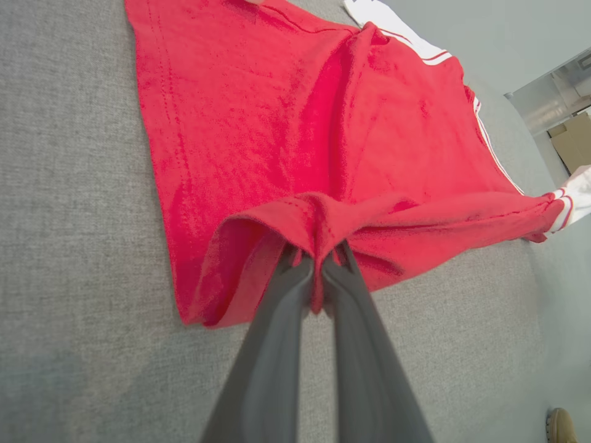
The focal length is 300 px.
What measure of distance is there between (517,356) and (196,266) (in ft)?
1.11

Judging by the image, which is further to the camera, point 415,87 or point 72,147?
point 415,87

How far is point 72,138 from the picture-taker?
133 millimetres

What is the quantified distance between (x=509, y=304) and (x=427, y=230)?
0.20 metres

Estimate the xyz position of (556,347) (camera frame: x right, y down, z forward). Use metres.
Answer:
(0.335, 0.162, 0.364)

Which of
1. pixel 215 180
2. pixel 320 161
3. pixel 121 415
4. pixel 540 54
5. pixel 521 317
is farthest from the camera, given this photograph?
pixel 540 54

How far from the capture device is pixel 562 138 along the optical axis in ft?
7.29

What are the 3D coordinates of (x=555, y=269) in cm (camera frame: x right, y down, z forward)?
(37.3, 6.9, 40.8)

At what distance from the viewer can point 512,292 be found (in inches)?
12.25

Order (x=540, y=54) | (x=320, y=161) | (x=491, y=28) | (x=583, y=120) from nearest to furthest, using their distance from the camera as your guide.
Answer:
(x=320, y=161), (x=491, y=28), (x=540, y=54), (x=583, y=120)

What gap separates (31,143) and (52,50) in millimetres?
51

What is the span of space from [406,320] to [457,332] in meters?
0.07

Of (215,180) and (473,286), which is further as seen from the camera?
(473,286)

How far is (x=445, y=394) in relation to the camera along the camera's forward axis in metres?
0.22

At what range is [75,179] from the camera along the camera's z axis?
5.08 inches

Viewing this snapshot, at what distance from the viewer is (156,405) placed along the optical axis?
0.413ft

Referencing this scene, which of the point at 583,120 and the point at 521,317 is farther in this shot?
the point at 583,120

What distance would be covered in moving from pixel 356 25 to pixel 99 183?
0.31 metres

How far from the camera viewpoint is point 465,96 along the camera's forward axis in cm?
39.1

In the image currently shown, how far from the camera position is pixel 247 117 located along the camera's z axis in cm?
18.4

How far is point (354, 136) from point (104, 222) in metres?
0.17

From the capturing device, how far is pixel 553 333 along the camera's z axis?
1.191 ft

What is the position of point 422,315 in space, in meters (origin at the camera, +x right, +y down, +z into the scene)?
(0.095, 0.070, 0.222)
